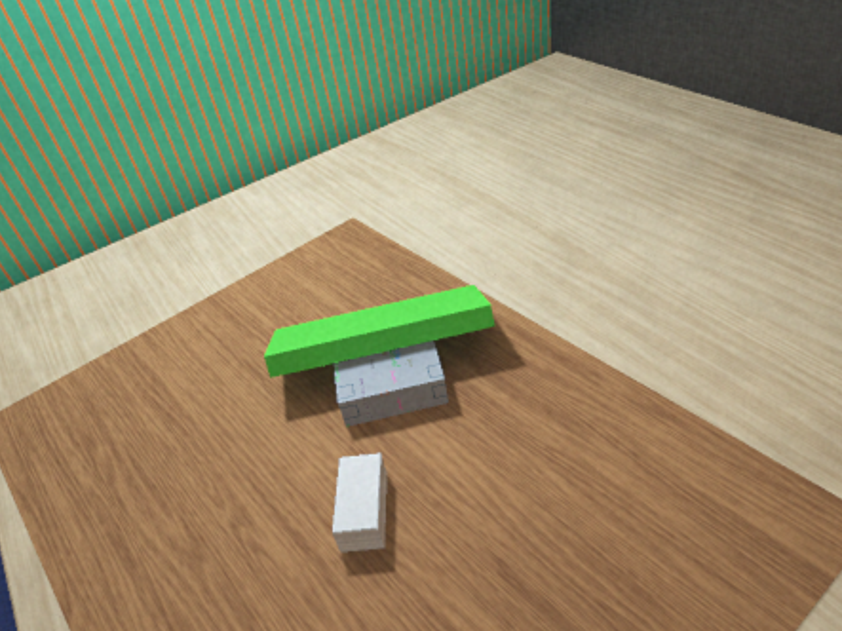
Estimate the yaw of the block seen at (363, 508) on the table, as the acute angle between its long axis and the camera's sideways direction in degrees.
~89 degrees
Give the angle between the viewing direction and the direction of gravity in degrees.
~51 degrees
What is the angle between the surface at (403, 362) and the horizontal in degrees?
~0 degrees
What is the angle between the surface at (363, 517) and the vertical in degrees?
~90 degrees
